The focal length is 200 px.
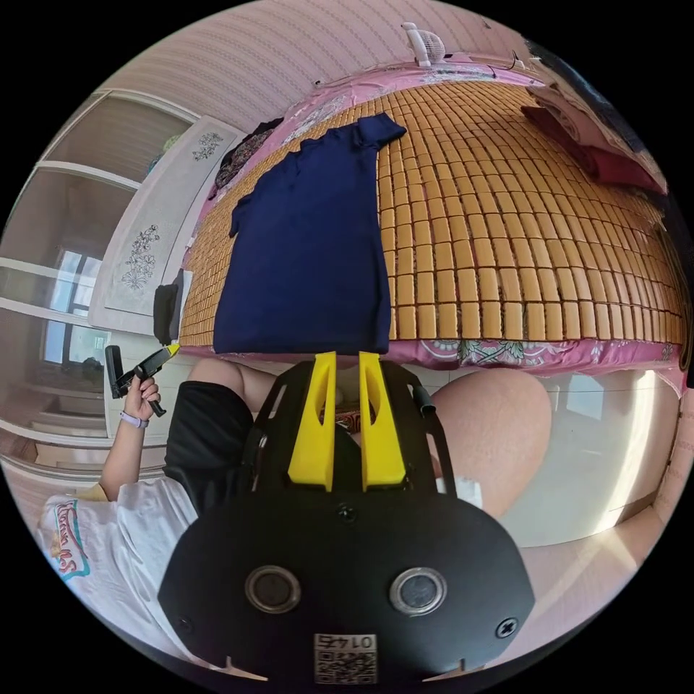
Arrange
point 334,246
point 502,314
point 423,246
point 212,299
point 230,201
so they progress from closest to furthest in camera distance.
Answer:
point 502,314 < point 423,246 < point 334,246 < point 212,299 < point 230,201

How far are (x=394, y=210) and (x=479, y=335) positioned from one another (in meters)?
0.206

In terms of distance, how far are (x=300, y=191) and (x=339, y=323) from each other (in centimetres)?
34.1

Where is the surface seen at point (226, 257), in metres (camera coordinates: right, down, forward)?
(-0.369, -0.289, 0.509)

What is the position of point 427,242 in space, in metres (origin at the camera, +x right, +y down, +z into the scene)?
(0.097, -0.135, 0.215)

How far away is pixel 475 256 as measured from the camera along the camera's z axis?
0.608 feet

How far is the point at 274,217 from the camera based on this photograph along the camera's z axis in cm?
38.8

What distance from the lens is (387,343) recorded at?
23.2cm

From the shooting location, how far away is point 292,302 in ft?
1.027

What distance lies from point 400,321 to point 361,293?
0.064m

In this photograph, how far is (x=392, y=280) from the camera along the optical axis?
235 millimetres

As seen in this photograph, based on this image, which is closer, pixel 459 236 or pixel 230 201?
pixel 459 236

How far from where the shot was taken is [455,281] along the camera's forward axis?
19.7 cm

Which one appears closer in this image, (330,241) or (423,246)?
(423,246)

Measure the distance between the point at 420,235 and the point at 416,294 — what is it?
0.082 m

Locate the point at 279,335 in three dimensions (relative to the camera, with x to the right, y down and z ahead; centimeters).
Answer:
(-11.5, -2.9, 32.5)

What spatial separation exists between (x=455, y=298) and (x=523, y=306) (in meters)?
0.078

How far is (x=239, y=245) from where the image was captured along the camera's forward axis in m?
0.445

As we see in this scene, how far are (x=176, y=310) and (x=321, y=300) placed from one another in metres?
0.839

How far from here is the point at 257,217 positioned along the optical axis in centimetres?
42.4

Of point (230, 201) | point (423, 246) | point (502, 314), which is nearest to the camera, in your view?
point (502, 314)

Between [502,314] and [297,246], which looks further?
[297,246]

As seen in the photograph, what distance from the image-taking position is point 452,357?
8.75 inches
